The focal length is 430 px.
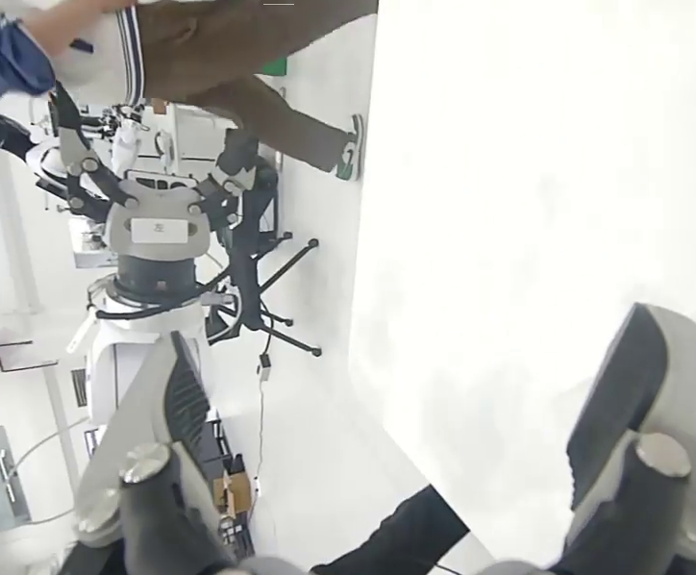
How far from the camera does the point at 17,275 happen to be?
6.471 meters

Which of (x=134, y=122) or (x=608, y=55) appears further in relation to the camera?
(x=134, y=122)

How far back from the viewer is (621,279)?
0.256 meters

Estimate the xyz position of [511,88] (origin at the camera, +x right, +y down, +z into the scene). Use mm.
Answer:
(131, -156, 330)

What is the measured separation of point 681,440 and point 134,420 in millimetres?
110

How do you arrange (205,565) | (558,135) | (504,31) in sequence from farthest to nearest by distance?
(504,31) → (558,135) → (205,565)

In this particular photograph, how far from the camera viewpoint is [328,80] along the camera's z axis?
6.921 ft

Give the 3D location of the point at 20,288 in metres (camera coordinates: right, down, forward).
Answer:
(-4.509, 0.049, 6.541)

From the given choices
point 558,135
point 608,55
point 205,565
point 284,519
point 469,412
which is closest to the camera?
point 205,565

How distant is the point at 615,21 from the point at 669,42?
0.041 metres

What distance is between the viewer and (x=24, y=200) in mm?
6138

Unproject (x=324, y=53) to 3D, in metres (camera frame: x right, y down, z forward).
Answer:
(-0.095, -1.123, 2.131)

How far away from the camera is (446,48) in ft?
1.301

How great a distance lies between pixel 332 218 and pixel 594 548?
2228 millimetres

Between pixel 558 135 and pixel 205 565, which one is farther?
pixel 558 135

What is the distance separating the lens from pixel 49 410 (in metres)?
6.582

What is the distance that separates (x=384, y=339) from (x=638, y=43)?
0.379 m

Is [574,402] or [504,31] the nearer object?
[574,402]

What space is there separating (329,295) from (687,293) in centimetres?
215.2

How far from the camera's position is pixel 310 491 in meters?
2.901

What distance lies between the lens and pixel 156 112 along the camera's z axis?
8.296ft

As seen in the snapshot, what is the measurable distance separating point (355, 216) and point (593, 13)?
176.9 centimetres

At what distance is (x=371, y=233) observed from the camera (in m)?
0.539
